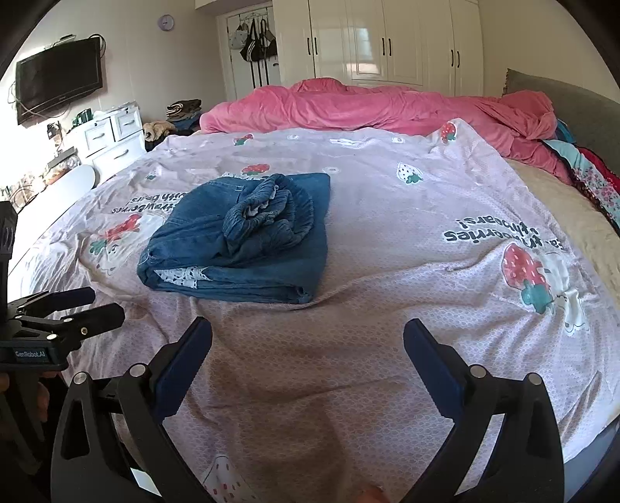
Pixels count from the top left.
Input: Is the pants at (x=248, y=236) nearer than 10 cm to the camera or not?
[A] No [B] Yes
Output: [A] No
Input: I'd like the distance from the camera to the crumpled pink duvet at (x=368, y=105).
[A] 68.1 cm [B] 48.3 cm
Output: [A] 68.1 cm
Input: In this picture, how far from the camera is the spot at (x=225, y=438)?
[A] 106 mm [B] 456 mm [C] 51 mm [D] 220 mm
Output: [A] 106 mm
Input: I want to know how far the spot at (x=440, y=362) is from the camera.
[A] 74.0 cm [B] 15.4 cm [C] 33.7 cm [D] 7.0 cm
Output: [D] 7.0 cm
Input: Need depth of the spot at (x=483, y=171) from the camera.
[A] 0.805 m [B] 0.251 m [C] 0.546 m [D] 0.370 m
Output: [D] 0.370 m
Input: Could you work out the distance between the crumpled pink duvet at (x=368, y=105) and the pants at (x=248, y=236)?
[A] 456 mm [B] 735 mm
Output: [B] 735 mm
